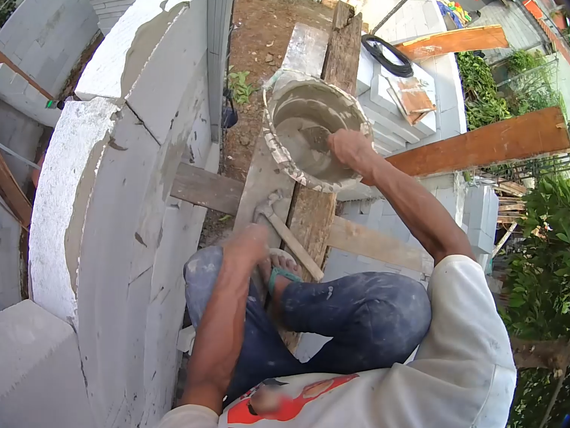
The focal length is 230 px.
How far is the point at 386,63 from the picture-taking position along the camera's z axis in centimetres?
124.8

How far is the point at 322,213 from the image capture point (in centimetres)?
71.9

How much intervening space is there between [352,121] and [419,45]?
6.635ft

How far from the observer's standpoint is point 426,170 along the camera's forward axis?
1.432 meters

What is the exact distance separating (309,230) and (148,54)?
0.618 m

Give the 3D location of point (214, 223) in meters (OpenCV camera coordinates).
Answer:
(-0.704, 0.099, 2.272)

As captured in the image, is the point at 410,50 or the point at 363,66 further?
the point at 410,50

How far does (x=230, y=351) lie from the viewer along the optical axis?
322 mm

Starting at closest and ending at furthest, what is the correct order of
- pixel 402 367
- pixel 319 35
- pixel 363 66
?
pixel 402 367 → pixel 319 35 → pixel 363 66

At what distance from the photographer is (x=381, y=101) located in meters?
1.292

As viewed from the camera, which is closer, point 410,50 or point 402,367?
point 402,367

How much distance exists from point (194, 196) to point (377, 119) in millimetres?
1470

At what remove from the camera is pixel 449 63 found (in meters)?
1.277

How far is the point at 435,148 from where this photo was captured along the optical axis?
1.448m

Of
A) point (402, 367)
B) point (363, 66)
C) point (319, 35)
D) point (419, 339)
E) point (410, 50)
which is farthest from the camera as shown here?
point (410, 50)

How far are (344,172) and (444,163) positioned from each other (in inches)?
46.60

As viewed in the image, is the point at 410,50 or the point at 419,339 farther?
the point at 410,50

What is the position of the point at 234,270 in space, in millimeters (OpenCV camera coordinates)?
(-85, 96, 384)

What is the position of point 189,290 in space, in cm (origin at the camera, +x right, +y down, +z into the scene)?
(-18.0, 14.6, 40.1)

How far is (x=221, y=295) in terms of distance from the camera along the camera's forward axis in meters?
0.364

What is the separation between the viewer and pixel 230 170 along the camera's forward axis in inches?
92.52

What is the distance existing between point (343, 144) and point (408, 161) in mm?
1536

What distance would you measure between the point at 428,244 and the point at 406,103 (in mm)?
1393
